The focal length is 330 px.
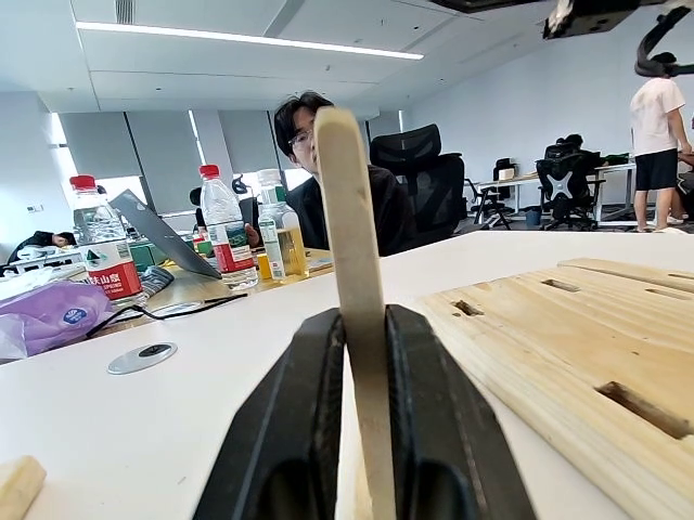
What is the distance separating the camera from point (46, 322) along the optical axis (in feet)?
1.474

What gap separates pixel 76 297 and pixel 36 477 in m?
0.409

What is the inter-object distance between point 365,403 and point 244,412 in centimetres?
4.0

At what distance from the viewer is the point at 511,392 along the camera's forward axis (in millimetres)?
177

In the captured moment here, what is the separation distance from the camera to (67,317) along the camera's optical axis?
466mm

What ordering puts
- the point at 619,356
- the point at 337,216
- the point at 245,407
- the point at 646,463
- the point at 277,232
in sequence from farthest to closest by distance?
1. the point at 277,232
2. the point at 619,356
3. the point at 646,463
4. the point at 337,216
5. the point at 245,407

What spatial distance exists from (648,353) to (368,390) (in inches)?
6.80

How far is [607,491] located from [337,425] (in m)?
0.133

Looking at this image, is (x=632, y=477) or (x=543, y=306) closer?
(x=632, y=477)

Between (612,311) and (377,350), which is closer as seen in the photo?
(377,350)

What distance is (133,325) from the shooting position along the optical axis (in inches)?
18.35

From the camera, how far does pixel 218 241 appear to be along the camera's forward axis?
2.228 feet

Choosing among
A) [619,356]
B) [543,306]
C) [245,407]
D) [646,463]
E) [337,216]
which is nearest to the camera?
[245,407]

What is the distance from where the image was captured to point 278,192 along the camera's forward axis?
2.088 ft

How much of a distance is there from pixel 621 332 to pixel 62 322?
62.8 centimetres

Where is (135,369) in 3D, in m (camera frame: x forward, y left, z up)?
(0.323, 0.219, -0.082)

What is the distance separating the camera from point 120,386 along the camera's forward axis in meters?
0.294

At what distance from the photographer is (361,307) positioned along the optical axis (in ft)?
0.284

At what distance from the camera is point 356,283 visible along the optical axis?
3.37 inches

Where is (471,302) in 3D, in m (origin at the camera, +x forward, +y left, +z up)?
(0.264, -0.091, -0.013)

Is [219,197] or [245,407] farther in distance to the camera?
[219,197]

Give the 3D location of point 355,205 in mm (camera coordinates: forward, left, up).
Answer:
(83, 1, 21)
